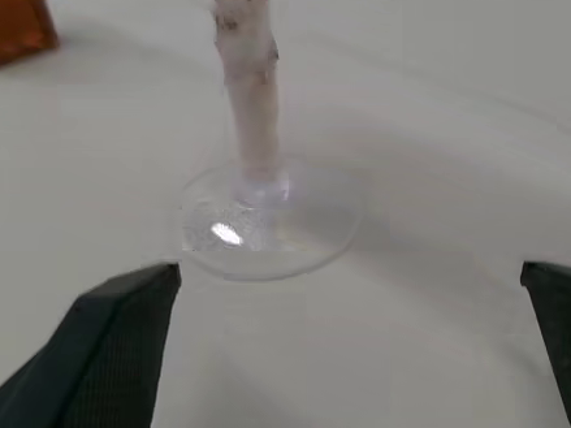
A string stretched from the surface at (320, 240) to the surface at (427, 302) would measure 4.1 centimetres.
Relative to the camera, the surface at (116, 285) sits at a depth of 8.2 centimetres.
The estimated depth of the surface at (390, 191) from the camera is 18.2 centimetres.
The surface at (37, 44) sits 30.8 centimetres from the camera.
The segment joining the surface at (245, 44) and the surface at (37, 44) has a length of 23.0 centimetres.
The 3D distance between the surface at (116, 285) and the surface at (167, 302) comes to 1.4 centimetres.
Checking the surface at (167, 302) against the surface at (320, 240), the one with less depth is the surface at (167, 302).
